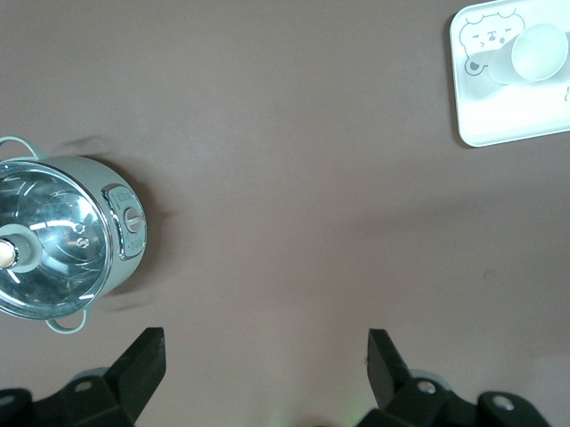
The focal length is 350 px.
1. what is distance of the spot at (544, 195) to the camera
That's 0.597 metres.
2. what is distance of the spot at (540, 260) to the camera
That's 0.617 metres.
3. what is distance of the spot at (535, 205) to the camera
That's 0.600 metres.
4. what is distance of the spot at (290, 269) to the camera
That's 0.636 metres.
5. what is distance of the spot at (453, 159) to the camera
That's 0.591 metres.
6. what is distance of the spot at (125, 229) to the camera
That's 0.539 metres.
